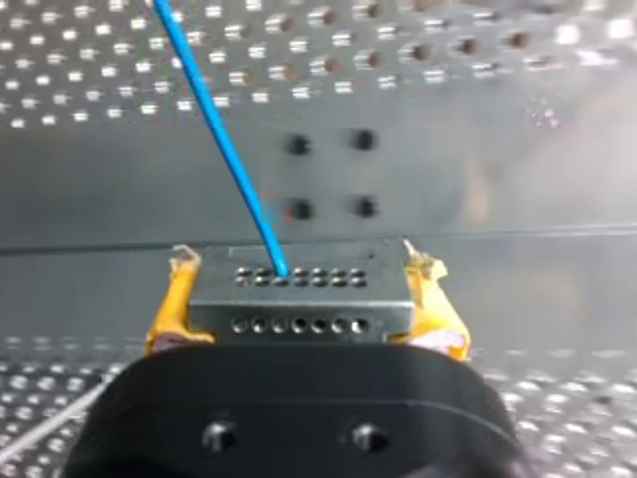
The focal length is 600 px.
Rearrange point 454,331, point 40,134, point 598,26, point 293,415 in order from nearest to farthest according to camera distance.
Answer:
1. point 293,415
2. point 454,331
3. point 598,26
4. point 40,134

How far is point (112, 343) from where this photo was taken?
0.334 m

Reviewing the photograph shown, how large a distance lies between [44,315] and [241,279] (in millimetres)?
270

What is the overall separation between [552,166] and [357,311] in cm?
19.7

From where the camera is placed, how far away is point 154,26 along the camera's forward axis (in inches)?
11.69

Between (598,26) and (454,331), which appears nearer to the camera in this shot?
(454,331)

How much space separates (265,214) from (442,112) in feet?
0.316

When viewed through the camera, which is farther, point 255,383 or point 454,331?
point 454,331

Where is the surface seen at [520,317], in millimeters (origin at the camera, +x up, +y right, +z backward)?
(-37, 95, -284)

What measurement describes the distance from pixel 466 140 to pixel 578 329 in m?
0.103

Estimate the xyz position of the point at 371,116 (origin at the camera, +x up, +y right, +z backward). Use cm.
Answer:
(5.6, 2.4, -27.9)

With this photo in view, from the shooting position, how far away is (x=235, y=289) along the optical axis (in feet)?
0.376

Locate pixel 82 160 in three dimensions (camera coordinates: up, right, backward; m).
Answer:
(0.042, -0.126, -0.320)

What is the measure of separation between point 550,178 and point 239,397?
0.767 feet

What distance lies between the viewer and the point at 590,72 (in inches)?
10.44

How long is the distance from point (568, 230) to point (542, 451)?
11.0cm

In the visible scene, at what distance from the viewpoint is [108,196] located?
31.9 centimetres

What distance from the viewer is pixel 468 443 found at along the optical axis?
0.238ft

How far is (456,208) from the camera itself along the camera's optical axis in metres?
0.277

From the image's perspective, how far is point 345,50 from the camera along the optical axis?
0.283 metres

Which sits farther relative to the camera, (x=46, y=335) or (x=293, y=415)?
(x=46, y=335)

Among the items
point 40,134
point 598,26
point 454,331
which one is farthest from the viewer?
point 40,134

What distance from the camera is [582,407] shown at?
29.0 cm
